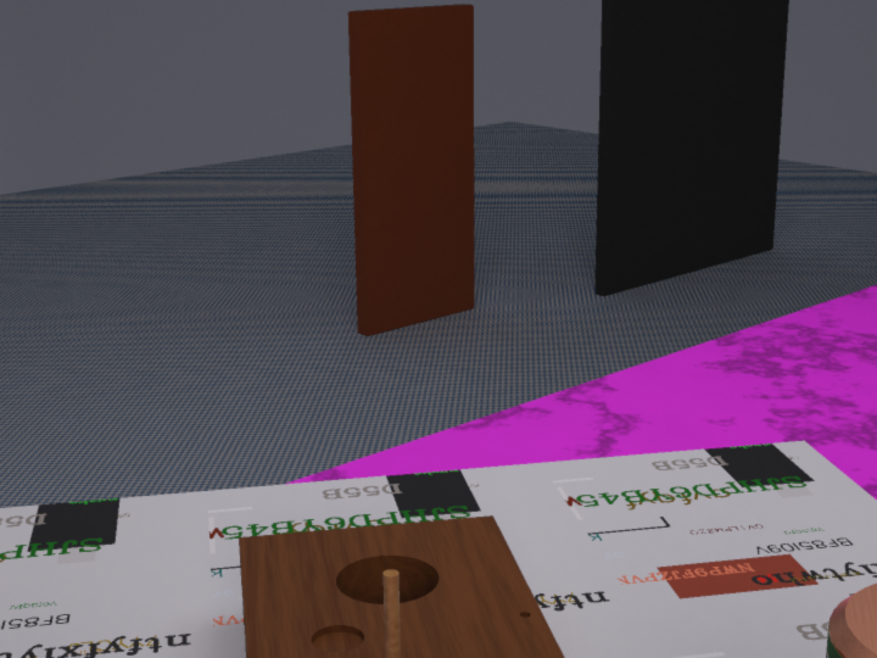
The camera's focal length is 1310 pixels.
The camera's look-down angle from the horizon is 17°.
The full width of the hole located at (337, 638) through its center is 0.021 meters.
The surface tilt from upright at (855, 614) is 90°.
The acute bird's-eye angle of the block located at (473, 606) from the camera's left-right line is 80°.
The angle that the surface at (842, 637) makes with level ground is 45°.
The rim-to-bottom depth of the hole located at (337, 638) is 0.003 meters.
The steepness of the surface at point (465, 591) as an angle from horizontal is 0°.
